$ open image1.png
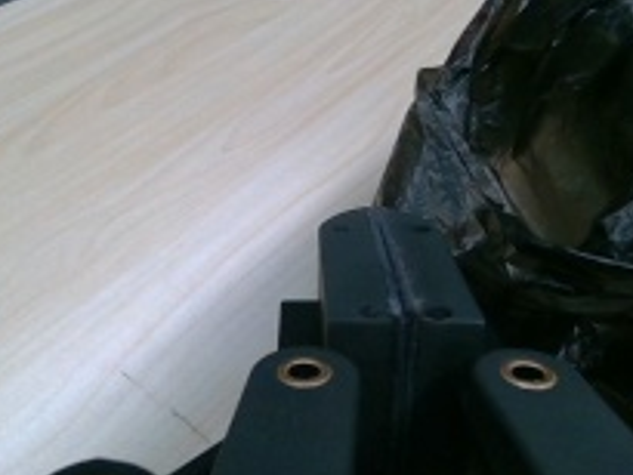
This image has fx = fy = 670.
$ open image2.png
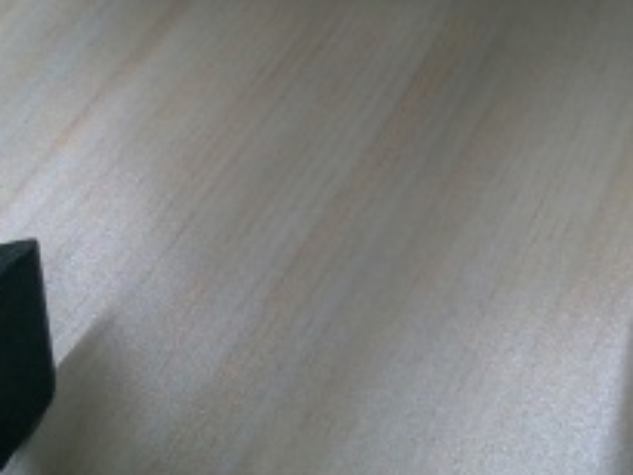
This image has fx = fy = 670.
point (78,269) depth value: 10.6 cm.
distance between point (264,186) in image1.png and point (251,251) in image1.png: 4.3 cm.
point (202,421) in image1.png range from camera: 26.3 cm.
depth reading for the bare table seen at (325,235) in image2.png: 10.9 cm.
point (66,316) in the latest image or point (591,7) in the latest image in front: Point (66,316) in the latest image.
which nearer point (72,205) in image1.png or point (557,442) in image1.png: Point (557,442) in image1.png.
